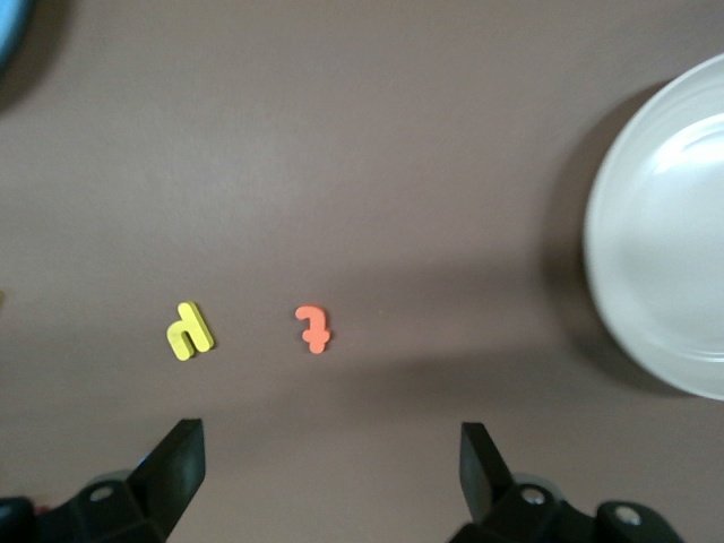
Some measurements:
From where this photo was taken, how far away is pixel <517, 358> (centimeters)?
27.8 centimeters

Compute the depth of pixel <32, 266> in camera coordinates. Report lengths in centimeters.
28.1 centimeters

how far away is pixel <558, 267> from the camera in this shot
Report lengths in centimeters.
27.0 centimeters

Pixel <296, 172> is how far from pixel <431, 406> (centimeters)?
17.2 centimeters

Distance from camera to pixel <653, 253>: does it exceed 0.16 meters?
Yep

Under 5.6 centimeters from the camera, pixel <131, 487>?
Nope

